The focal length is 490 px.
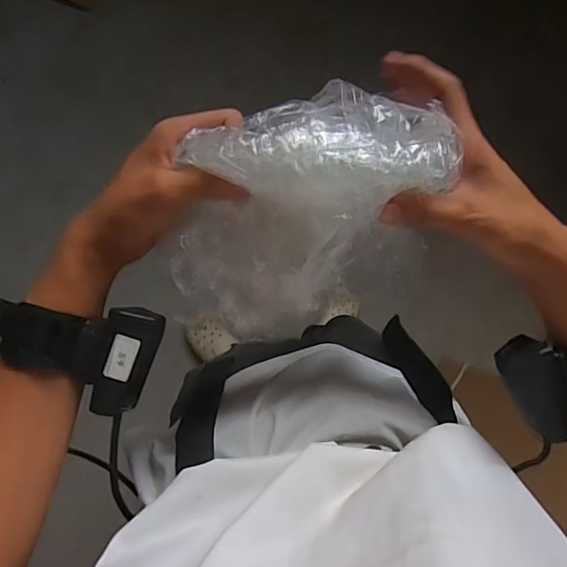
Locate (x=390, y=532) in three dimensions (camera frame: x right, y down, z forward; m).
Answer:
(0.055, 0.128, 0.247)

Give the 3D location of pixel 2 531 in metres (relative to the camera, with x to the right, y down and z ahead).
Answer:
(-0.162, 0.143, 0.288)

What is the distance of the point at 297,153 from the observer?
271 mm

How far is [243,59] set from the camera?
65.90 inches

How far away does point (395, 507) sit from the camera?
0.858 feet

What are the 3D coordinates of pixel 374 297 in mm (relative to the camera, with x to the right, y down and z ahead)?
(270, 42, 1430)

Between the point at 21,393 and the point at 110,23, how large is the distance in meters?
1.455

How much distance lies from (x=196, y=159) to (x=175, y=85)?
1.481 metres

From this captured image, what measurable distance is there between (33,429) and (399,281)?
4.008ft

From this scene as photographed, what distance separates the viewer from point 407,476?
281 mm

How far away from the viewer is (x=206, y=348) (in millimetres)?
1333

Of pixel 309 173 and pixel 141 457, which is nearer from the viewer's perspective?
pixel 309 173

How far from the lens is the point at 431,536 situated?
0.772ft

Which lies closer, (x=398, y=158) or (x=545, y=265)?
(x=398, y=158)

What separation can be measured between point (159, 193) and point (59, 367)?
5.08 inches

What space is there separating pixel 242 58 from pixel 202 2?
0.204 meters

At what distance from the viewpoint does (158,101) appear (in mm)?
1630

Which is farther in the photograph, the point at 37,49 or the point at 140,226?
the point at 37,49

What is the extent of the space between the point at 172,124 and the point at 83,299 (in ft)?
0.415

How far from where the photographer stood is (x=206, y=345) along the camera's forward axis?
133.2 centimetres

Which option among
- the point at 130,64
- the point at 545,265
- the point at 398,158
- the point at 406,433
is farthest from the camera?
the point at 130,64

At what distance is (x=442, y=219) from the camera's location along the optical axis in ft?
0.938

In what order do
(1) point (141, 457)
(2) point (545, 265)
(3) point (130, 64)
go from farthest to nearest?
1. (3) point (130, 64)
2. (1) point (141, 457)
3. (2) point (545, 265)
